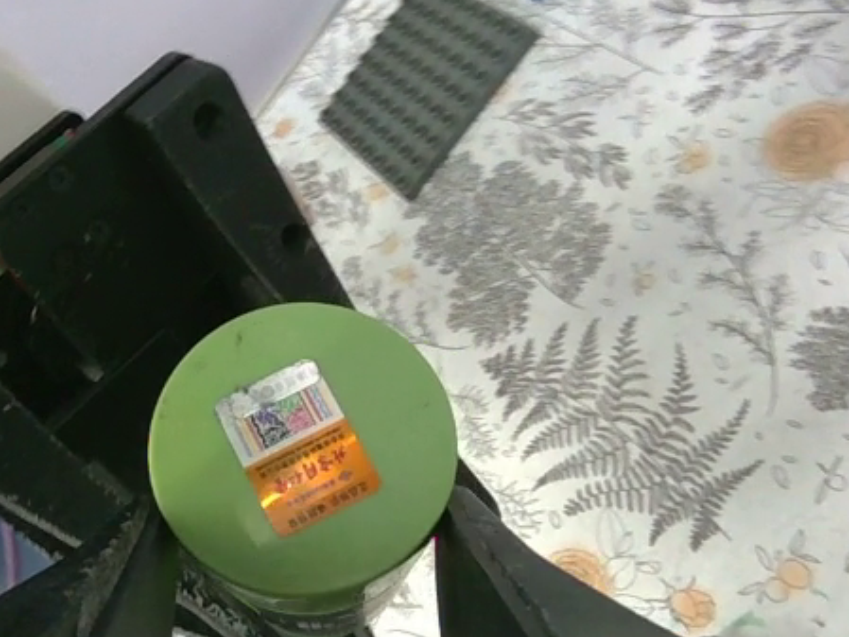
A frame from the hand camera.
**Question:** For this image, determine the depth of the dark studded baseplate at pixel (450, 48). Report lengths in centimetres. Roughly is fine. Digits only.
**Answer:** 54

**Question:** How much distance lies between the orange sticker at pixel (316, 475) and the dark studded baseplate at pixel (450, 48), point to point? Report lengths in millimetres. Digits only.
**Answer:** 491

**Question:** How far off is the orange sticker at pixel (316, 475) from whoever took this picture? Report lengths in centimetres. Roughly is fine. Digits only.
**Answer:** 13

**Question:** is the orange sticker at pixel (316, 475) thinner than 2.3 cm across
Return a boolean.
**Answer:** True

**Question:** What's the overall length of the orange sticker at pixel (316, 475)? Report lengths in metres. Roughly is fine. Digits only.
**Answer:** 0.02

